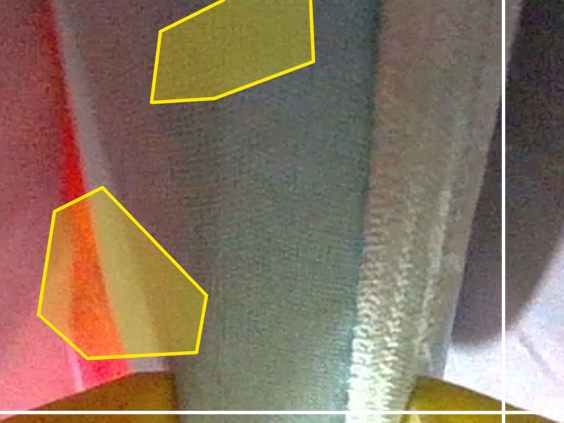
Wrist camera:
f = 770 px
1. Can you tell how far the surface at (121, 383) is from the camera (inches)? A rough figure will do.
3 in.
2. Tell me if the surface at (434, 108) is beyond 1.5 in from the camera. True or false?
true
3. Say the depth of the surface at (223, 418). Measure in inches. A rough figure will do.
Roughly 4 in.
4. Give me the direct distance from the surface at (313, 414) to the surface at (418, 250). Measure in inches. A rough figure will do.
Close to 1 in.
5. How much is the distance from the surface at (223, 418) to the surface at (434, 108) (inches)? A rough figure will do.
About 2 in, straight-line.
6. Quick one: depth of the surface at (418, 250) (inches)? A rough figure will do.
3 in from the camera.
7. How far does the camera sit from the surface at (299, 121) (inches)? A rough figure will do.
I'd estimate 3 in.
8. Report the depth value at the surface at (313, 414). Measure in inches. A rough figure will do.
Roughly 4 in from the viewpoint.
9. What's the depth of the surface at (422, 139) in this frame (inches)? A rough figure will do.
The camera is 3 in from the surface at (422, 139).
